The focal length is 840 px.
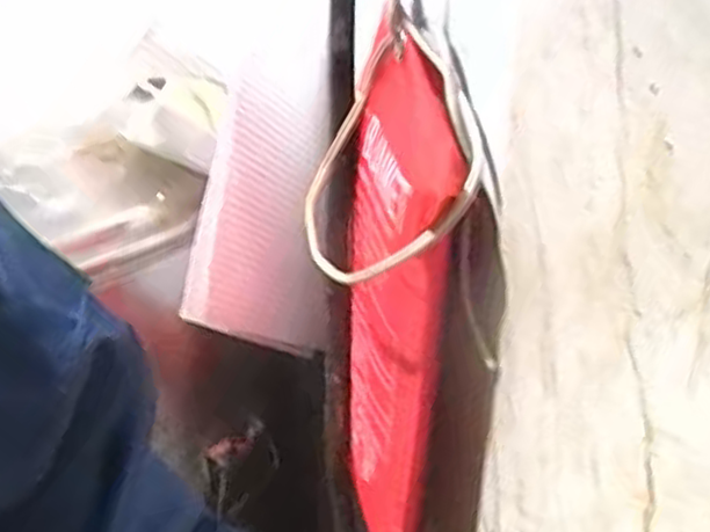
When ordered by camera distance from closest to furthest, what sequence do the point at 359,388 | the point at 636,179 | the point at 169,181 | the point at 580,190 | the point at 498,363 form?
the point at 636,179, the point at 580,190, the point at 498,363, the point at 359,388, the point at 169,181

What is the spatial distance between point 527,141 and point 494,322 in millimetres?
94

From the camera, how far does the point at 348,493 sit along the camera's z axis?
22.55 inches

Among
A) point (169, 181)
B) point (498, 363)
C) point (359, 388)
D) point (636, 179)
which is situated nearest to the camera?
point (636, 179)

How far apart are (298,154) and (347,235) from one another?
31.8 centimetres

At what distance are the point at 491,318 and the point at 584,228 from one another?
0.10 m

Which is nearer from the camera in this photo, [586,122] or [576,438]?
[586,122]

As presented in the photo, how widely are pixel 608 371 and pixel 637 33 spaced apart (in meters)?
0.12

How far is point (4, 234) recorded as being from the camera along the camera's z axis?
0.27m

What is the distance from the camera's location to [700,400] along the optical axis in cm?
25.7

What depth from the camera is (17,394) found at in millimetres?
253

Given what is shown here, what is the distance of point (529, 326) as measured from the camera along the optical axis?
0.38 meters

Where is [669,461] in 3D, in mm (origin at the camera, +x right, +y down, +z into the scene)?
(105, 65, 278)

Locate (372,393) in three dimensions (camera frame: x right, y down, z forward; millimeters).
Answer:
(11, 75, 492)

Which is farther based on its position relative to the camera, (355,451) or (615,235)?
(355,451)

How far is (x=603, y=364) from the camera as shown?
317mm

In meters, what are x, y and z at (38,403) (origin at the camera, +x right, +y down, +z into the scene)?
(-0.095, 0.042, 0.254)

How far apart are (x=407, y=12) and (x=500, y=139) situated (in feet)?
0.38

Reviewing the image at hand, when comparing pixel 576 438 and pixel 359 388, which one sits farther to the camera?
pixel 359 388

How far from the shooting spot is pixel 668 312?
0.27 m

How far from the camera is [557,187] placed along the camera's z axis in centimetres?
33.7

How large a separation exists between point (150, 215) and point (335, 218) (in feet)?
0.49

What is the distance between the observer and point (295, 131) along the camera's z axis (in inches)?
33.01
